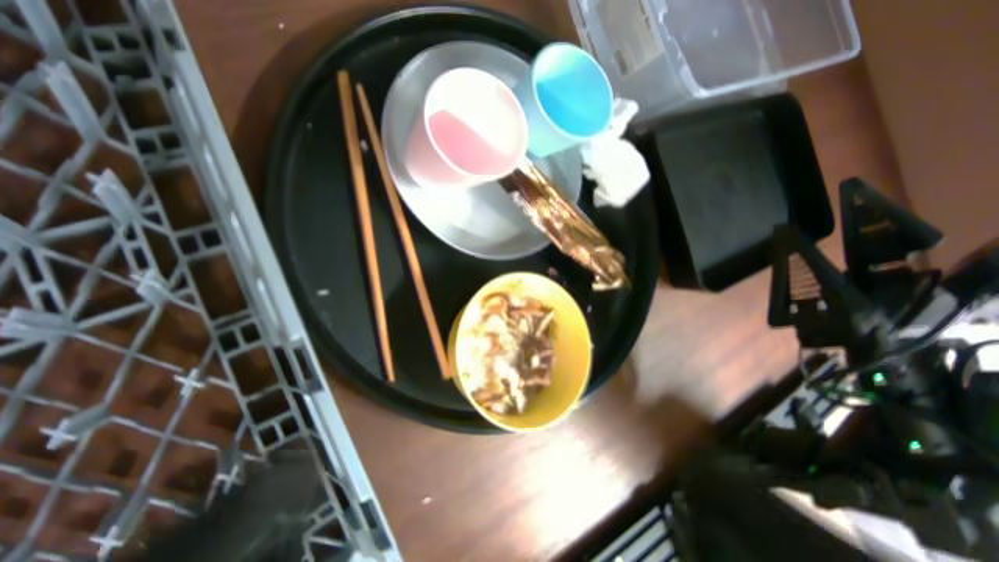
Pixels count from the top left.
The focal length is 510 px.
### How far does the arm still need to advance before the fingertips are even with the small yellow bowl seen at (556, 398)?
roughly 10.3in

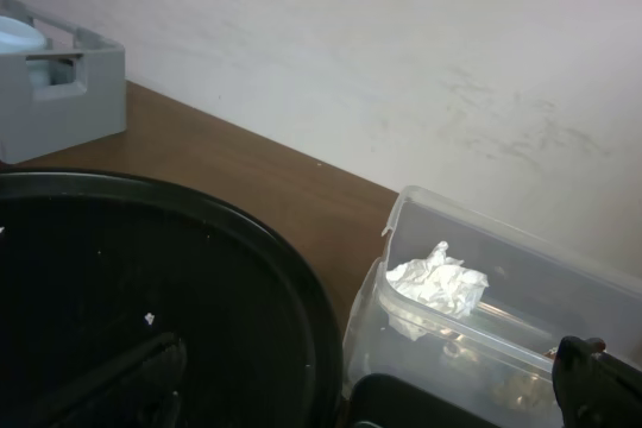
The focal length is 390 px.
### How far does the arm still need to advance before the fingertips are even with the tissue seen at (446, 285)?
roughly 8.5in

